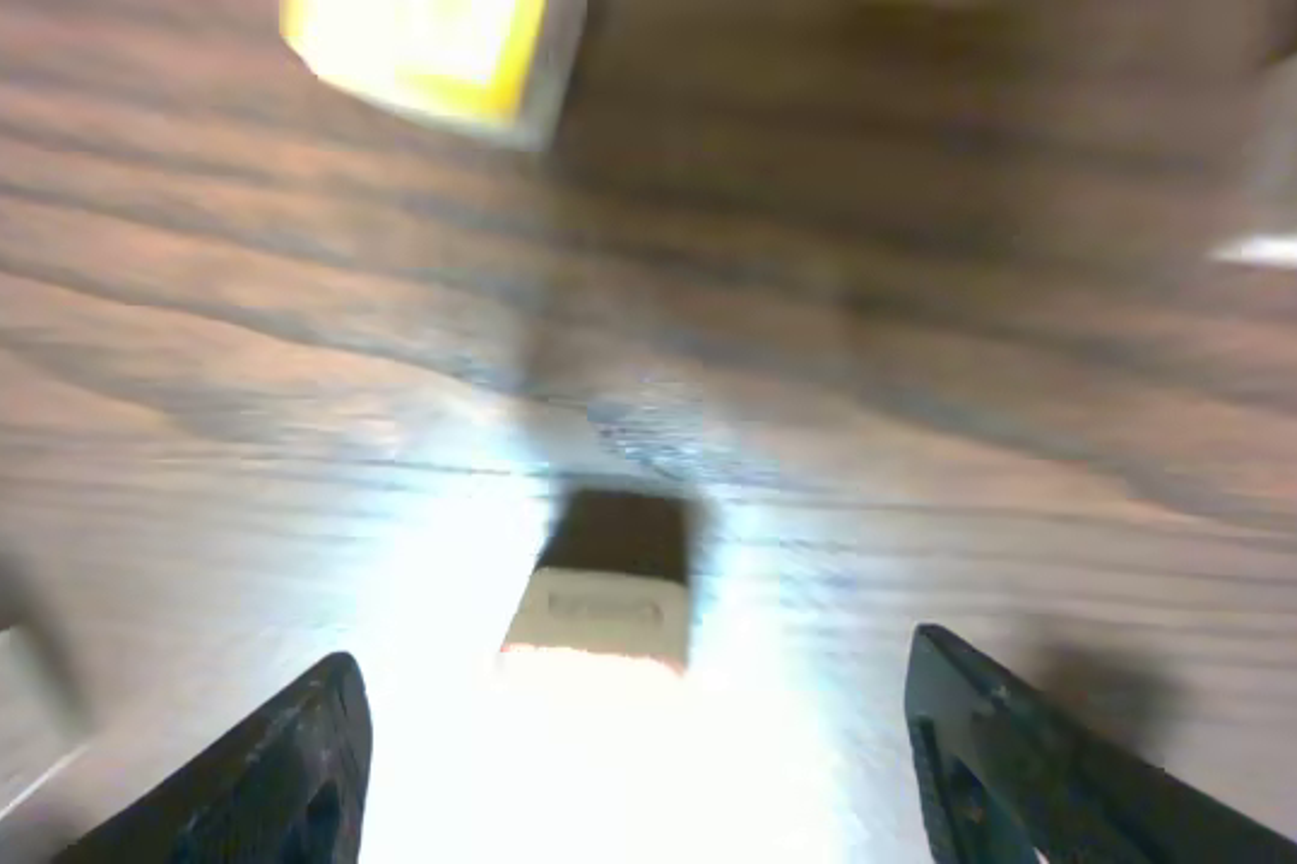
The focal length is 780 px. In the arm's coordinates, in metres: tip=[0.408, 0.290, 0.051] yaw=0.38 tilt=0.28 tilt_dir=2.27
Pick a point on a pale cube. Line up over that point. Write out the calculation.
Pale cube: at (607, 588)
Where the gripper would land: (637, 608)
Offset right in the picture ~ -0.007 m
Offset up in the picture ~ -0.001 m
Picture right, in the arm's axes = (cos(yaw), sin(yaw)) = (cos(0.38), sin(0.38)) = (0.929, 0.371)
Picture up, in the arm's axes = (-sin(yaw), cos(yaw)) = (-0.371, 0.929)
Move = offset right * picture right + offset up * picture up = -0.007 * (0.929, 0.371) + (-0.001) * (-0.371, 0.929) = (-0.006, -0.004) m
Target = tip + move = (0.408, 0.290) + (-0.006, -0.004) = (0.402, 0.286) m
Length of the move = sqrt((-0.006)**2 + (-0.004)**2) = 0.007 m
Already lined up (within 0.02 m)? 0.007 < 0.02, so yes
